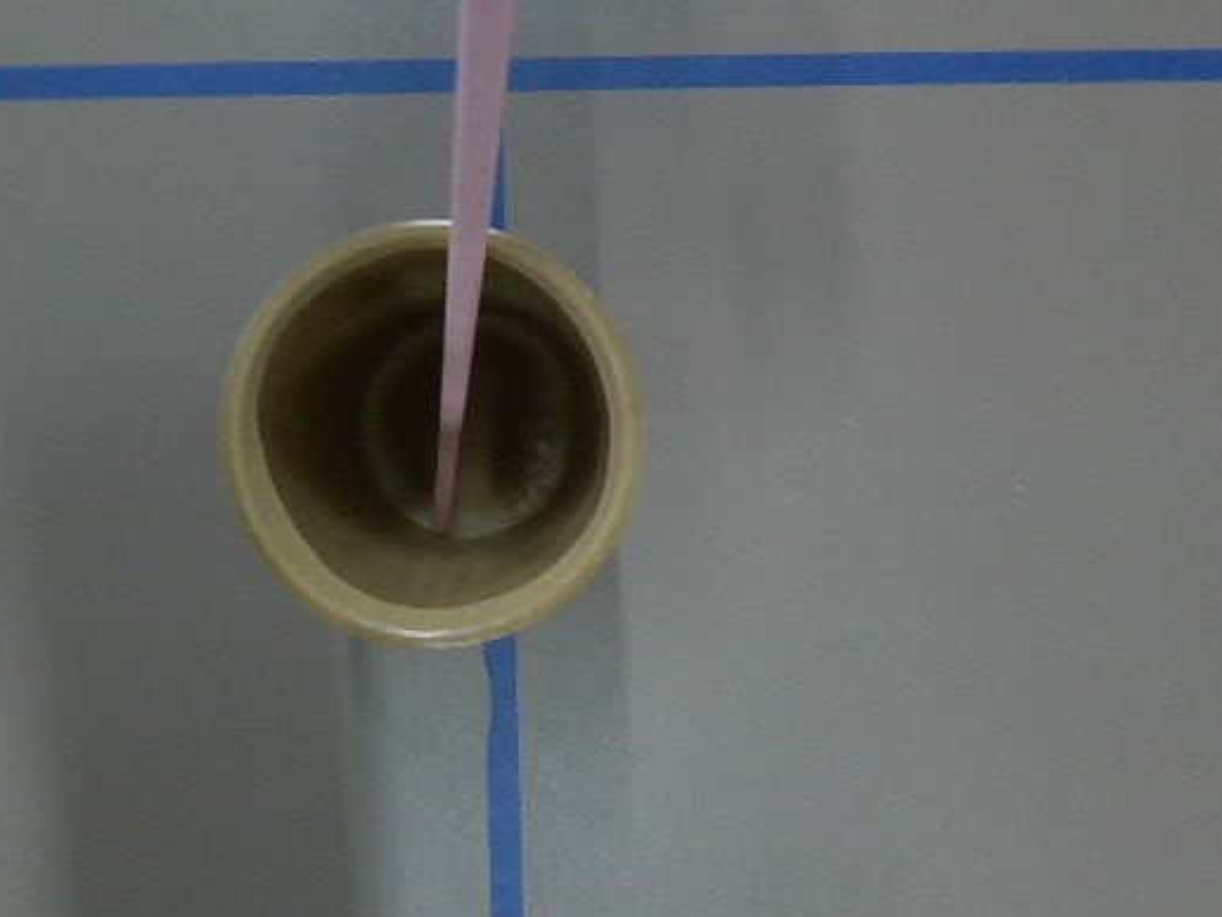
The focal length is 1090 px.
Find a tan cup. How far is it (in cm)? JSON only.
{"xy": [292, 505], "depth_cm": 22.5}
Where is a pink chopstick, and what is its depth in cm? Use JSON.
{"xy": [465, 268], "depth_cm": 20.5}
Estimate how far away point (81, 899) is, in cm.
33.7
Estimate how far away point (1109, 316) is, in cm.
34.6
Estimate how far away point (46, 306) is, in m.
0.33
